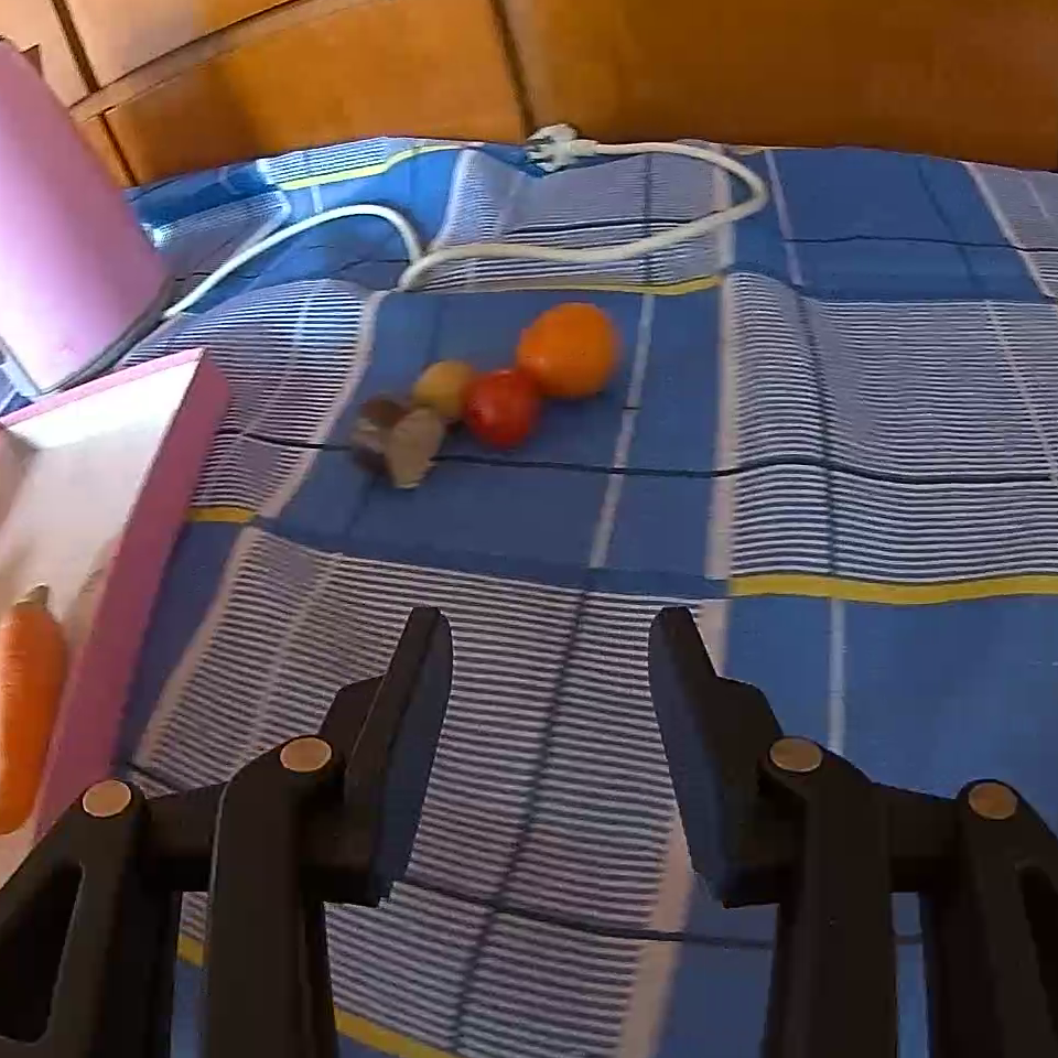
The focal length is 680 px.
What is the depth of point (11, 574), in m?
0.26
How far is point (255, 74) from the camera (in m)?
0.43
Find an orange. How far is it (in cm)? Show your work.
Location: (568, 349)
Endpoints: (537, 388), (606, 313)
Apparent size = √((606 - 537)² + (388 - 313)²) = 102 px
Real size ≈ 4.0 cm
Distance = focal length × real size / apparent size = 680 × 4.0 / 102 = 26.7 cm
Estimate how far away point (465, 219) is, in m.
0.39
